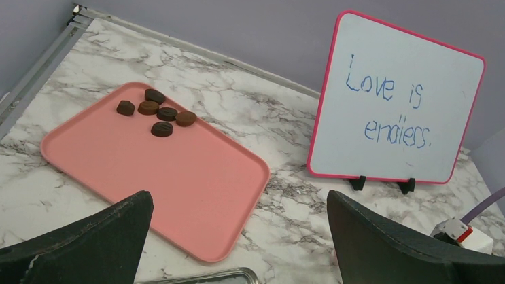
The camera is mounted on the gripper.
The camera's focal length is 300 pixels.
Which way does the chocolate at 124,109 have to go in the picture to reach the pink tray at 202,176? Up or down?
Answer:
down
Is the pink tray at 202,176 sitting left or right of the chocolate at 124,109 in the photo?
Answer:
right
